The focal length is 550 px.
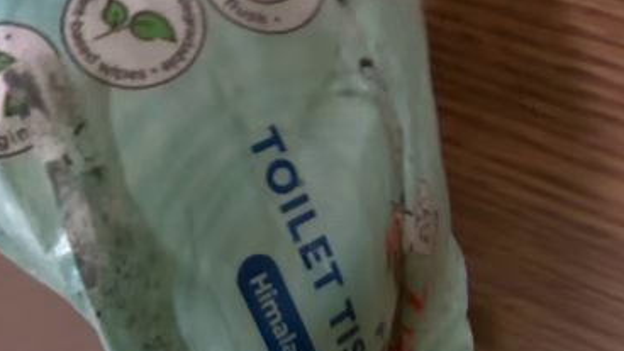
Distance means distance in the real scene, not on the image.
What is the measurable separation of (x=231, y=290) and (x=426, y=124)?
0.127 feet

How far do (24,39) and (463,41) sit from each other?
0.262 feet

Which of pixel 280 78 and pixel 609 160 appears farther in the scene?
pixel 609 160

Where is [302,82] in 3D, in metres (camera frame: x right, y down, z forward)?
(-0.001, -0.011, 0.069)

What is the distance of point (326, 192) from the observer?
6.7cm

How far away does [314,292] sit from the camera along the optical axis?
6.4 centimetres

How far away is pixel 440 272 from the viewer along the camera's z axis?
0.299ft

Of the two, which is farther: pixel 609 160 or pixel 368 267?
pixel 609 160

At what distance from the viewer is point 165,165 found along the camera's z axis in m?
0.06

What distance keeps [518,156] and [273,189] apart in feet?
0.21

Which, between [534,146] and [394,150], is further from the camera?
[534,146]

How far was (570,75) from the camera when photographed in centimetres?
10.5

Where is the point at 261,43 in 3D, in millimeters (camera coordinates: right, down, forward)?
(-6, -16, 68)

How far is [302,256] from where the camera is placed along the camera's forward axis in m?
0.06

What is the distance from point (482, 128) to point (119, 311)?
0.08 m

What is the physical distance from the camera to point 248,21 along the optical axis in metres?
0.07

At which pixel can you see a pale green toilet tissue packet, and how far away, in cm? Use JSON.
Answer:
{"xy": [217, 192], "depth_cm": 6.3}

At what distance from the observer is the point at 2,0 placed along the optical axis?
68 millimetres
